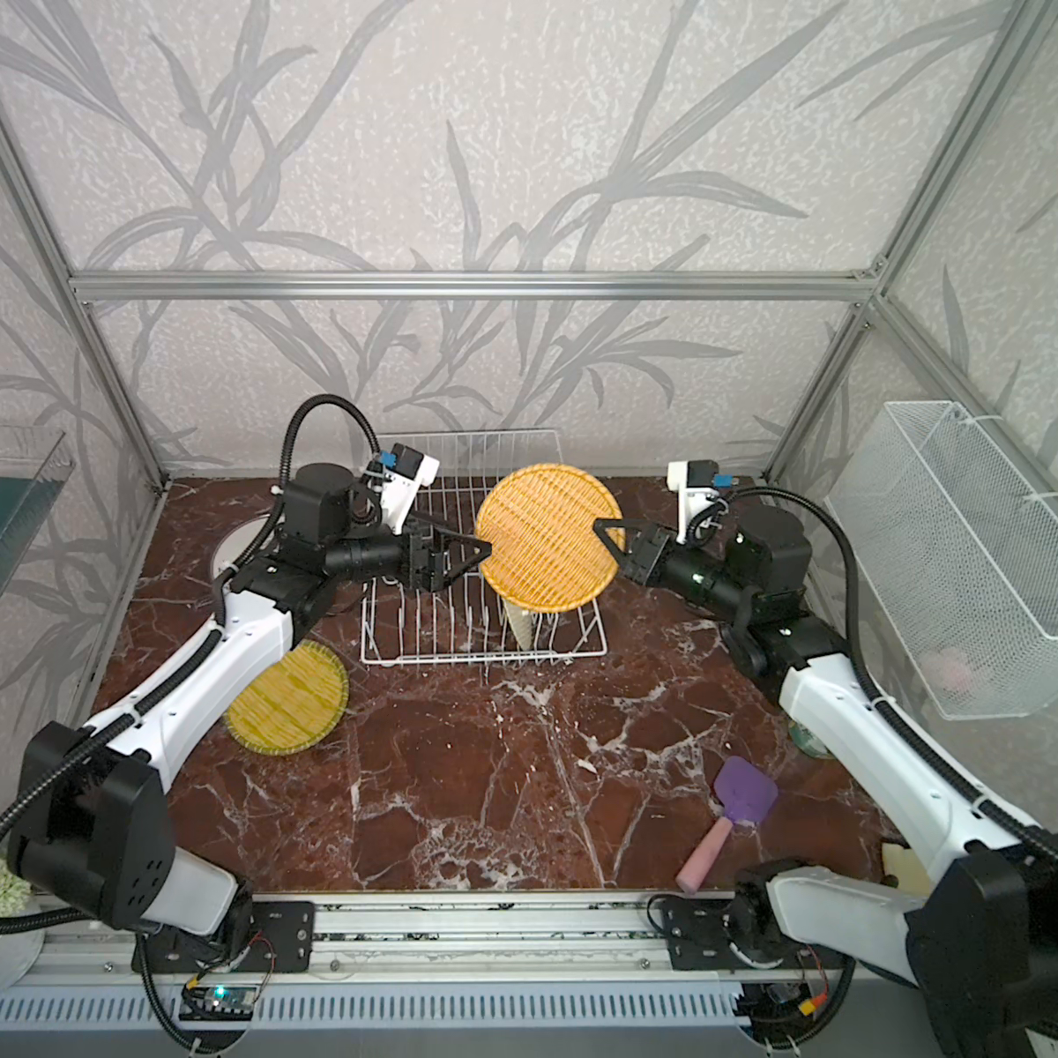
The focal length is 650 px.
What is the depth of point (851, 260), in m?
0.957
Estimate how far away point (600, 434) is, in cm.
122.3
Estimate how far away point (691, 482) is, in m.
0.698
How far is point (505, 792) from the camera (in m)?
0.862
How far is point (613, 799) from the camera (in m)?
0.860
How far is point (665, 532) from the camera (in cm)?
67.1
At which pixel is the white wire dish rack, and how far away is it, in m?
(473, 628), 1.028 m
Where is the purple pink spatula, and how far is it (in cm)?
(742, 792), 85.6 cm
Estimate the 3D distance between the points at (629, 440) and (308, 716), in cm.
76.5
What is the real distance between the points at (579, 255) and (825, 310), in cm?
41.3
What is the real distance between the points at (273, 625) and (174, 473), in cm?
82.7
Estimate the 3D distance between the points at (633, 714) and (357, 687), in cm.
40.3
